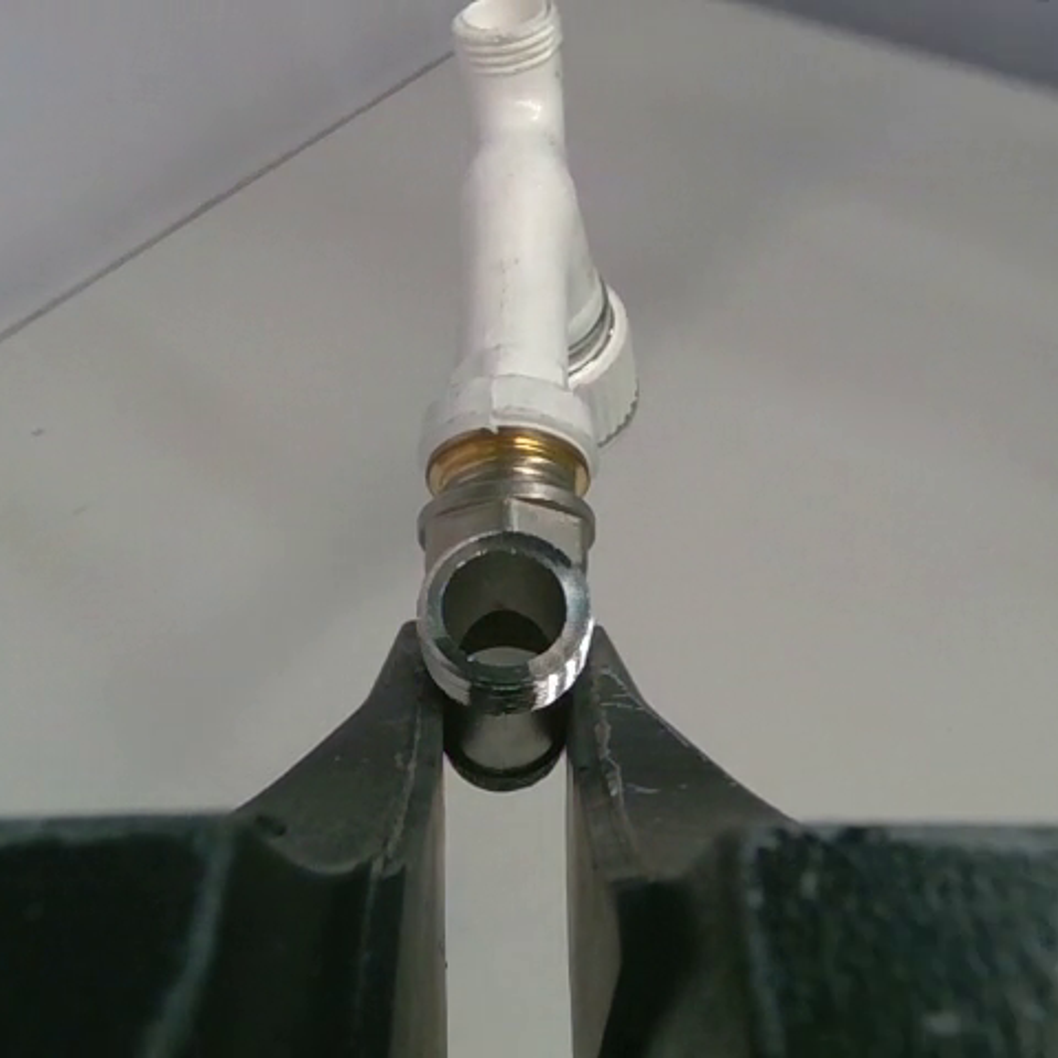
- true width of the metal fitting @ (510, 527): 2cm
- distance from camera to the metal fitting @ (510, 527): 12cm
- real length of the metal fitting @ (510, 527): 5cm
